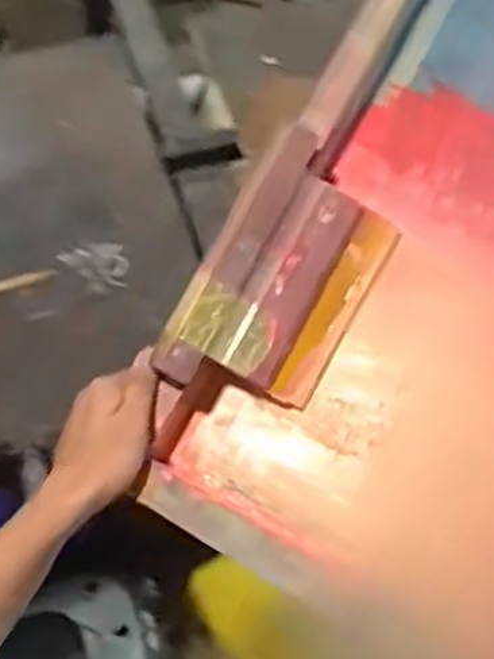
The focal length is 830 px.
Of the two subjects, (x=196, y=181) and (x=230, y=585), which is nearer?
(x=196, y=181)

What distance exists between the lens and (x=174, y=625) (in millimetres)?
1479

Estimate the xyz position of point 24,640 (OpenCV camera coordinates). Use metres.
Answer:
(-0.365, 0.512, 1.342)

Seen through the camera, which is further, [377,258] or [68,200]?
[68,200]

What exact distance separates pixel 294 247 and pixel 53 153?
507mm

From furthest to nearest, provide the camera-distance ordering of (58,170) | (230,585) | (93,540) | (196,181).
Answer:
(93,540) > (230,585) > (196,181) > (58,170)

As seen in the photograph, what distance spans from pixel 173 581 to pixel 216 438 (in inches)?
37.85

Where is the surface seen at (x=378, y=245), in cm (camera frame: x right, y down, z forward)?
(9.6, -6.2, 62.5)

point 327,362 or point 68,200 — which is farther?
point 68,200

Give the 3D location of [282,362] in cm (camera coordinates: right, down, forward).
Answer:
(2.5, 2.4, 60.2)

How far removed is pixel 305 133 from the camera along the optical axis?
24.11 inches

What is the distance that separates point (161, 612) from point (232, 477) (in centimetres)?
96.9

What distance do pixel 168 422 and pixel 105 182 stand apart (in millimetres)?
517

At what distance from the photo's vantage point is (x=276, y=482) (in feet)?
1.975

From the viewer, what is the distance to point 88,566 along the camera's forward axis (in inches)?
57.74

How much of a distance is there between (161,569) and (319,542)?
96.0 cm

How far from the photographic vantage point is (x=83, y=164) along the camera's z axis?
3.317 ft

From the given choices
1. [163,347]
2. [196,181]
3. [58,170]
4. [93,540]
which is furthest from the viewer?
[93,540]

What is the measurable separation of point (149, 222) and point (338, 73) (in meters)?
0.485

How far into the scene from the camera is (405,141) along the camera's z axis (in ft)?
2.151

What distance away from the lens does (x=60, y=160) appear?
0.998 metres

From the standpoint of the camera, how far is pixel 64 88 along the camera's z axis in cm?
114.5

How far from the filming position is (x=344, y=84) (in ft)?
2.106
